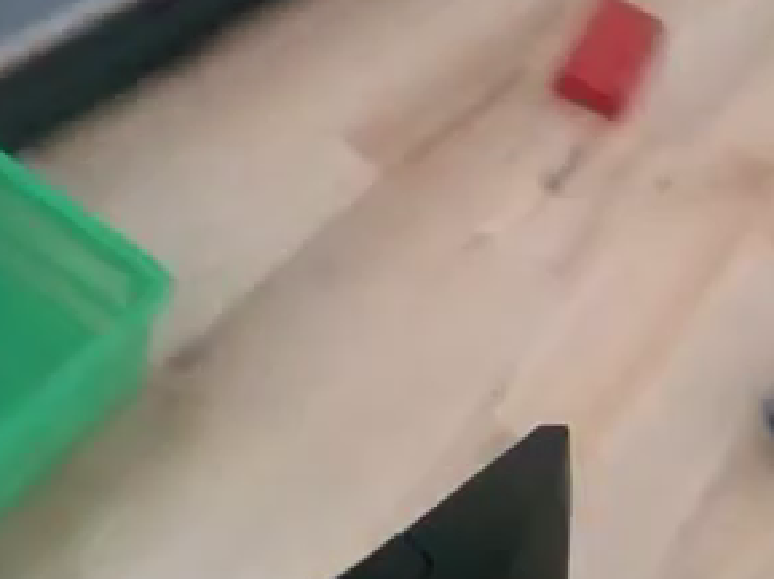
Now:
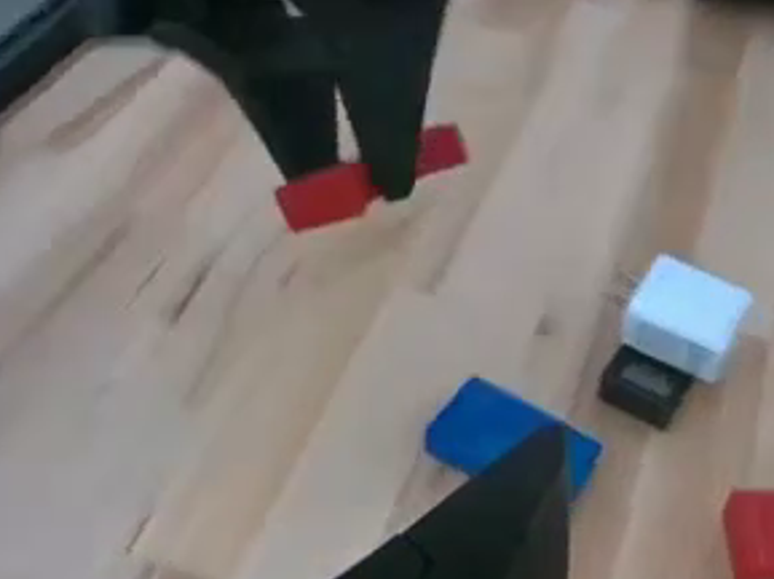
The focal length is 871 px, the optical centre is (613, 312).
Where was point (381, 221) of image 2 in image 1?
[749, 161]
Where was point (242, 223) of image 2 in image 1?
[624, 113]
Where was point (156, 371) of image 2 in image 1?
[530, 237]
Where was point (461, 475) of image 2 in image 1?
out of view
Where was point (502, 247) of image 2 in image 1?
out of view
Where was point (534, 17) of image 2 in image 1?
out of view
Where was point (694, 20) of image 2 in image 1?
out of view
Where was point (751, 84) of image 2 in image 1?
out of view
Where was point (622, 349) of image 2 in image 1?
out of view
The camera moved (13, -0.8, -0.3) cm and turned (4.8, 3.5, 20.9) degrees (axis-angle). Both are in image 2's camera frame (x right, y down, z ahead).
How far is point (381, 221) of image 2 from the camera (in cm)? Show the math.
Match in image 1: (749, 161)
Lens distortion: small
Without the rotation = (749, 161) rotated by (-4.8, -3.5, -20.9) degrees = (646, 206)
Disparity in x = 646 − 381 = 265 px
Pixels from centre = 646 − 613 = 33 px
Depth = (focal length × move right − pixels from centre × move ahead) / disparity = (871 × 13 − 33 × (-0.3)) / 265 = (11323 − (-9.9)) / 265 = 11332.9 / 265 = 42.8 cm
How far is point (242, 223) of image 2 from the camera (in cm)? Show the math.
Match in image 1: (624, 113)
Lens distortion: small
Without the rotation = (624, 113) rotated by (-4.8, -3.5, -20.9) degrees = (514, 205)
Disparity in x = 514 − 242 = 272 px
Pixels from centre = 514 − 613 = -99 px
Depth = (focal length × move right − pixels from centre × move ahead) / disparity = (871 × 13 − (-99) × (-0.3)) / 272 = (11323 − 29.7) / 272 = 11293.3 / 272 = 41.5 cm
